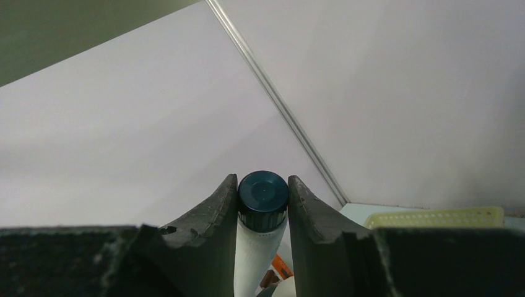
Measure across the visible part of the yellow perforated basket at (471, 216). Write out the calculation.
Actual size ≈ 28.9 cm
Edges: (367, 218), (503, 216)
Size in pixels = √((503 − 367)² + (218 − 216)²) = 136 px
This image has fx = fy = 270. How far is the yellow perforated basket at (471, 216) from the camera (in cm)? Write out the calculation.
Distance from the camera = focal length × actual size / size in pixels = 270 × 28.9 / 136 = 57.4 cm
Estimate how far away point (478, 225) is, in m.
0.544
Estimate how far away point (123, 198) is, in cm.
79.4
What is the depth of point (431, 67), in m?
0.543
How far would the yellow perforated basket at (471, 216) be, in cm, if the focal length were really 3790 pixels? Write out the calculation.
Distance from the camera = focal length × actual size / size in pixels = 3790 × 28.9 / 136 = 805.4 cm
